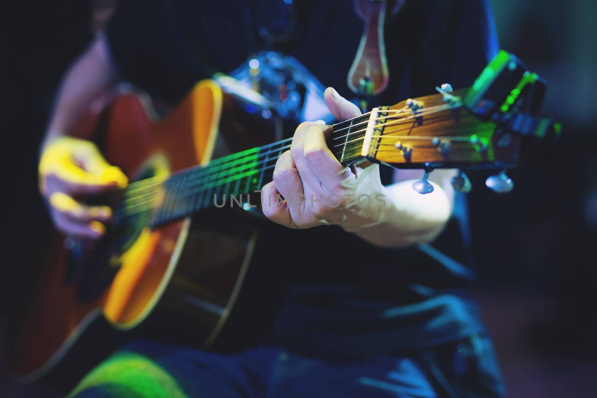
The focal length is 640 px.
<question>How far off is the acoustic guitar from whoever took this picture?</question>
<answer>0.884m</answer>
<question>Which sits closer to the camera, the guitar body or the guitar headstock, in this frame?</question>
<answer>the guitar headstock</answer>
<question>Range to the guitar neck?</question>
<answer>0.833m</answer>
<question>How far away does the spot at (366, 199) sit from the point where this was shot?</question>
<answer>0.711m</answer>
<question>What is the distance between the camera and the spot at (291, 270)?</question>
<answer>0.934m</answer>
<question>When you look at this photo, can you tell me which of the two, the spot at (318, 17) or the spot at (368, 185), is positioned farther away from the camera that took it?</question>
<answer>the spot at (318, 17)</answer>
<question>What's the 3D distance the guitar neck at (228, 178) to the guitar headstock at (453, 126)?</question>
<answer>0.316m</answer>
